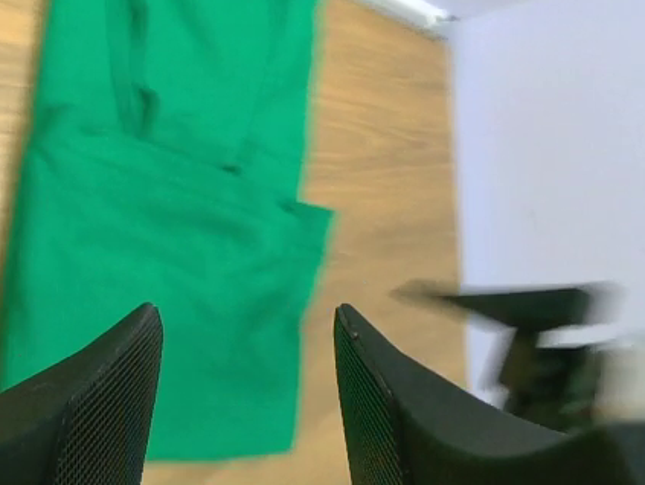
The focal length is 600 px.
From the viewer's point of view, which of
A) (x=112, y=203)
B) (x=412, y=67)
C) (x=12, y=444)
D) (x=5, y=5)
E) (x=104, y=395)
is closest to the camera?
(x=12, y=444)

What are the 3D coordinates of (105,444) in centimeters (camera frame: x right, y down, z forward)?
(-3.6, 3.4, 9.6)

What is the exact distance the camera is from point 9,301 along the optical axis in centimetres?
28.4

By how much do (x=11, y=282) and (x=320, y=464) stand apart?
32.2 cm

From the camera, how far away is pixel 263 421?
427 millimetres

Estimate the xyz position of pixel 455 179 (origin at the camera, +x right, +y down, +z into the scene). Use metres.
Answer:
(0.165, -0.080, 0.769)

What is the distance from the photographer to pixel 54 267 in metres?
0.309

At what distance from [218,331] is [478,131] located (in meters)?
0.513

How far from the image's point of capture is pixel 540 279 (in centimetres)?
76.3

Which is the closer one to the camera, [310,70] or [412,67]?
[310,70]

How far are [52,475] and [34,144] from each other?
27.2 cm

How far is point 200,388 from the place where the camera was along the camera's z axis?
390 mm

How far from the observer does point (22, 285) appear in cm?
28.6

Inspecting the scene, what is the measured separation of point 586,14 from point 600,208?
0.743 ft

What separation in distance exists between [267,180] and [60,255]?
17.2 cm

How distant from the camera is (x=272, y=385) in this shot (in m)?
0.437

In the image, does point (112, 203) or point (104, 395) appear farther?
point (112, 203)

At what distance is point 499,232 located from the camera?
0.785 m

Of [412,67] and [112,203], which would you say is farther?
[412,67]

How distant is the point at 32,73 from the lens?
30.9 cm

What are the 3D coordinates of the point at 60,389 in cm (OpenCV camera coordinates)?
(-4.0, 2.2, 8.8)

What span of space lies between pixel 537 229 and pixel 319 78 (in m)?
0.377

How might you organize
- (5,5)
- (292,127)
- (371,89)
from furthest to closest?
1. (371,89)
2. (292,127)
3. (5,5)
